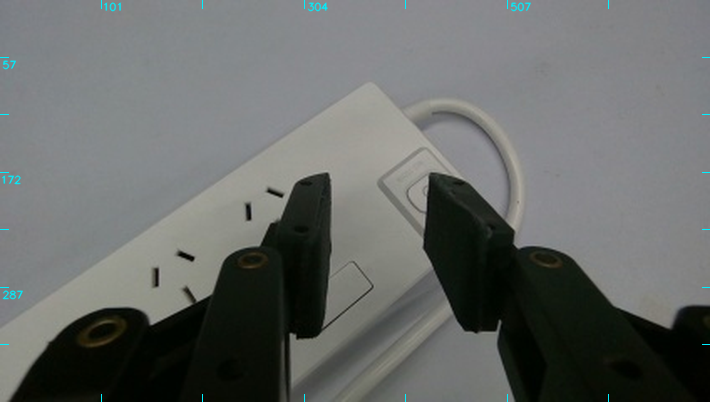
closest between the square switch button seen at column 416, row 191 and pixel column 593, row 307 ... Pixel column 593, row 307
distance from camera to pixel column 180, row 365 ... 6.4 centimeters
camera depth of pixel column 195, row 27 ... 21.2 centimeters
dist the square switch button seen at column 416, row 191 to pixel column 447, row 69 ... 9.1 centimeters
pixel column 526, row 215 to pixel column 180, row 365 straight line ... 16.7 centimeters
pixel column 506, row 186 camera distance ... 18.4 centimeters
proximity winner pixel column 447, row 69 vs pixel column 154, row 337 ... Pixel column 154, row 337
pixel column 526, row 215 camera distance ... 18.1 centimeters
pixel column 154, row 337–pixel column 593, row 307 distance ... 7.7 centimeters
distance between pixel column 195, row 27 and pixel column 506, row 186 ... 19.7 centimeters
